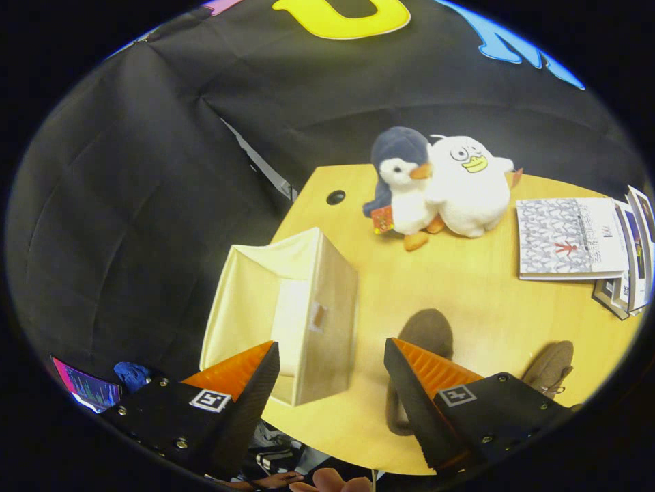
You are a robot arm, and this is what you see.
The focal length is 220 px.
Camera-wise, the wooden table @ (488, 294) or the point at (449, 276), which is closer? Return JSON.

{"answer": "wooden table @ (488, 294)"}

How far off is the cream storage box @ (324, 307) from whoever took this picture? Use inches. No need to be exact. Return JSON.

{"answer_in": 11}

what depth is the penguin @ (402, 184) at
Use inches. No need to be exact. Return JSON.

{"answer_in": 12}

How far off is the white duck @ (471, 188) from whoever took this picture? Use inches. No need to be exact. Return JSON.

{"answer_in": 11}

